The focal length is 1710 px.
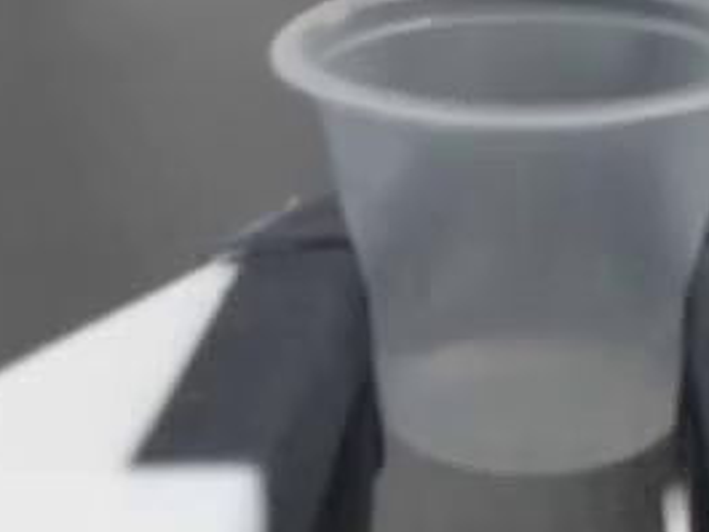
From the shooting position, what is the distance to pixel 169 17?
0.49 metres

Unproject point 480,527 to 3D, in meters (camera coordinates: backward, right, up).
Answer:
(-0.317, 0.023, -0.049)

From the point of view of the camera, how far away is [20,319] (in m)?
0.38

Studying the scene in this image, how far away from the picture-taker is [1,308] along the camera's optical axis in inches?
15.29

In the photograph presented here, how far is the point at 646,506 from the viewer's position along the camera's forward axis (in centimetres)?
31.3

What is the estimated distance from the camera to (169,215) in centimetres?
40.8

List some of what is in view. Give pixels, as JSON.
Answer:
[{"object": "cup", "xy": [531, 215]}]

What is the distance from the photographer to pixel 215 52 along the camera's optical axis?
0.47 m

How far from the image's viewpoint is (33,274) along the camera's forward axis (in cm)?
39.7

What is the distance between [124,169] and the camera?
427 mm

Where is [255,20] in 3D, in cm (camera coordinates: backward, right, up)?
(-47.9, -2.7, 6.9)
